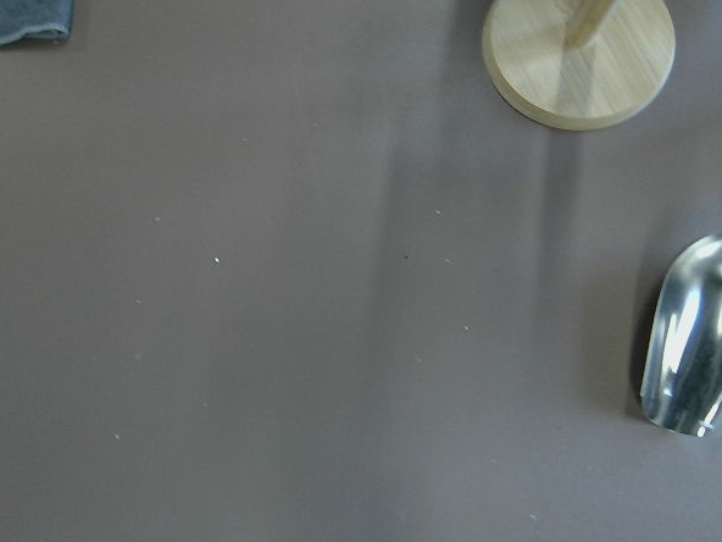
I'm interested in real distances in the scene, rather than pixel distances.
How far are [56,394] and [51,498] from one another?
7.6cm

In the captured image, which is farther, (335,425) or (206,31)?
(206,31)

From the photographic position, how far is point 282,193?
446 millimetres

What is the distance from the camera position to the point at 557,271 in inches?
16.57

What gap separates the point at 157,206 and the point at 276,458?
217 millimetres

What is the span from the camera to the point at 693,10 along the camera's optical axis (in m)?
0.45

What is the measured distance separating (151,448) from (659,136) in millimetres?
451

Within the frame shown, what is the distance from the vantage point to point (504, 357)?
41.4 centimetres

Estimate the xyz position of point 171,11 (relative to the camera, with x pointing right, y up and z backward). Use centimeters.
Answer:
(-16.1, 22.1, -47.9)

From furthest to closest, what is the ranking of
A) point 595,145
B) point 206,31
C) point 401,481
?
1. point 206,31
2. point 595,145
3. point 401,481

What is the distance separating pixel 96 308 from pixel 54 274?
0.05 metres

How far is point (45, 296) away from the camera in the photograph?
0.44m

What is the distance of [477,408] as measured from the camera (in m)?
0.41

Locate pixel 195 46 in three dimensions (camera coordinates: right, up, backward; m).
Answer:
(-0.138, 0.188, -0.472)

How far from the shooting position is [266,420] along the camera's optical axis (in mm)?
417

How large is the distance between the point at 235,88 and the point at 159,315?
0.19m

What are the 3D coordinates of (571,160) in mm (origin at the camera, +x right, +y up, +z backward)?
(162, 85, -436)

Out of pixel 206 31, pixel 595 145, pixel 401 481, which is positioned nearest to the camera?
pixel 401 481

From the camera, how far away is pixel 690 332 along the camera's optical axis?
37.3cm

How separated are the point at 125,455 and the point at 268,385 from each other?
0.12 m

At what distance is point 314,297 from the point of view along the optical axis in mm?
430

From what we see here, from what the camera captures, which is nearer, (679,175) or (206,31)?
(679,175)
